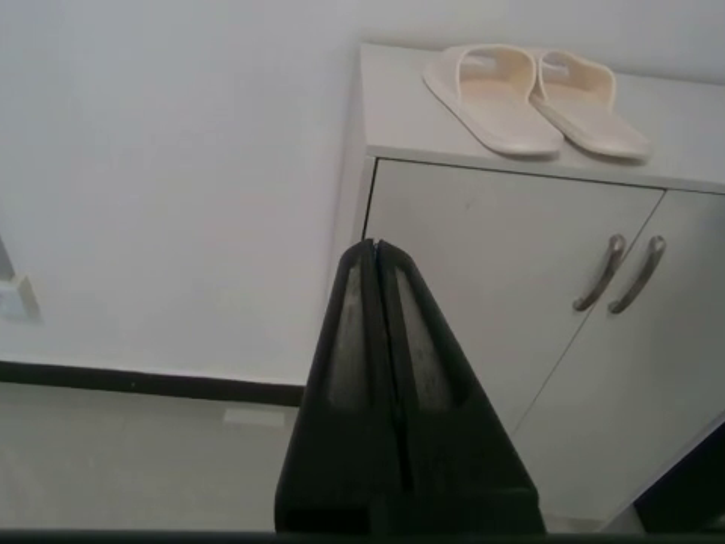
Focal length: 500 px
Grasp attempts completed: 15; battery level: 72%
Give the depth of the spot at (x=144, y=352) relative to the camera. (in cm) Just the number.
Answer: 91
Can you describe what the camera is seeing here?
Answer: A dark two-fingered gripper points toward a white cabinet standing against a pale wall. A pair of light-coloured open-toed slippers rests on top of the cabinet, and its two doors have curved metal handles. A dark baseboard runs along the bottom of the wall above a light, glossy floor.
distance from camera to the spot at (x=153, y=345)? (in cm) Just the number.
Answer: 90
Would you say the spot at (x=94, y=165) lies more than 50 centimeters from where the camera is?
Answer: yes
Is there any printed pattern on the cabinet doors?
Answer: No, the cabinet doors are plain with no printed pattern.
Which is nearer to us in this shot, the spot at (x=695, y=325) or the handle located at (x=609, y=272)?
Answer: handle located at (x=609, y=272)
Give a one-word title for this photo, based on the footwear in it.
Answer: Slippers
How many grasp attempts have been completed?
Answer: 15 grasp attempts
